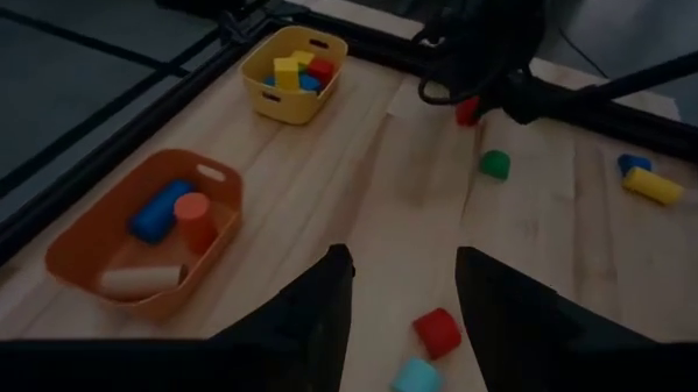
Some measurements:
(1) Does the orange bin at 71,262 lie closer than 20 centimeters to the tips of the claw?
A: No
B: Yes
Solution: A: No
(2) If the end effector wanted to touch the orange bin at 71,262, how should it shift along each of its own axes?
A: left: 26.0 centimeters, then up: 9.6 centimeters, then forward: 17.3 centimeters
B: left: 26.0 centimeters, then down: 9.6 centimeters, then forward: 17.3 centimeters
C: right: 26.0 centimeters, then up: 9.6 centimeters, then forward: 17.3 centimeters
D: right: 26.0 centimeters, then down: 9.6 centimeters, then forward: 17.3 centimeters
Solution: B: left: 26.0 centimeters, then down: 9.6 centimeters, then forward: 17.3 centimeters
